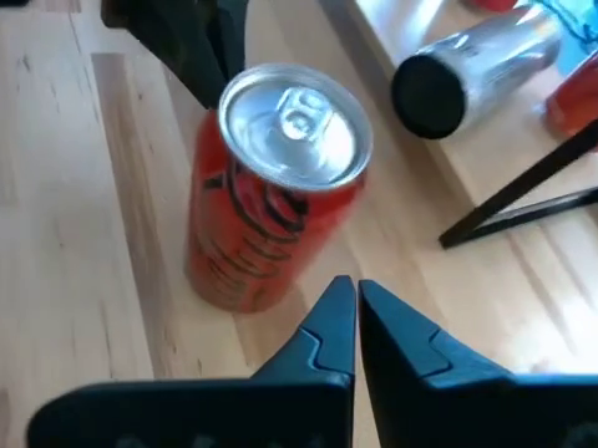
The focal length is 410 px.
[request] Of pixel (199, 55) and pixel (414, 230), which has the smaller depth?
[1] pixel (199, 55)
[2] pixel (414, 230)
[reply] 1
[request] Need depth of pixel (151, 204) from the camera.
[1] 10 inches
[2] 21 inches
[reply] 1
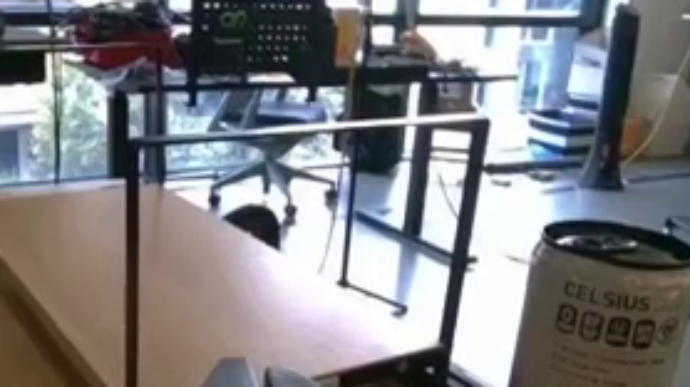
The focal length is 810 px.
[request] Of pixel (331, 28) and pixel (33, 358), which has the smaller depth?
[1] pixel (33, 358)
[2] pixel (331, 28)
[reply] 1
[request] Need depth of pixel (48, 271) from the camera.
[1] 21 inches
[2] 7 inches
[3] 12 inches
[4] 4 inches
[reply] 1
